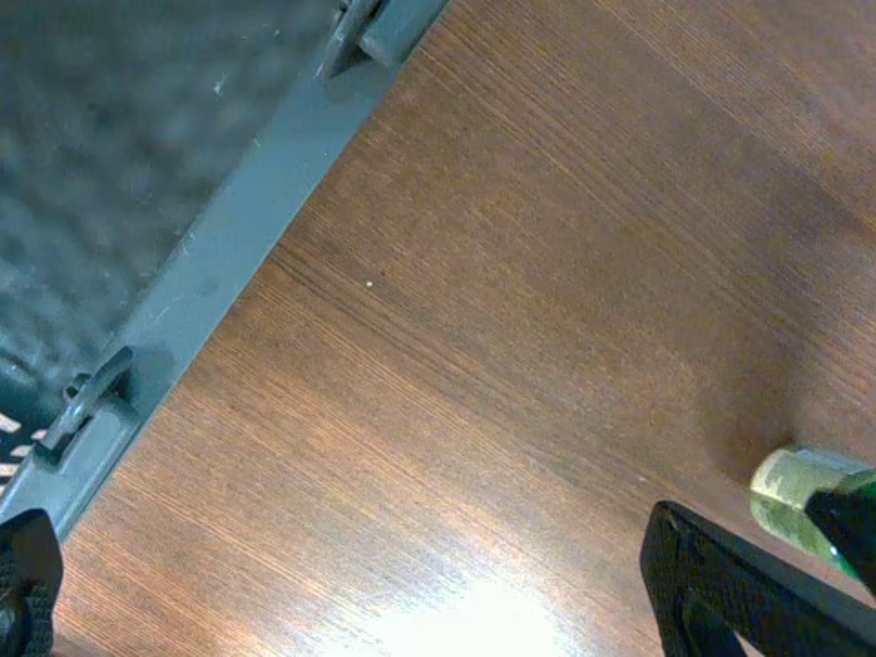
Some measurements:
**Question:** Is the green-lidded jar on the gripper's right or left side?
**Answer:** right

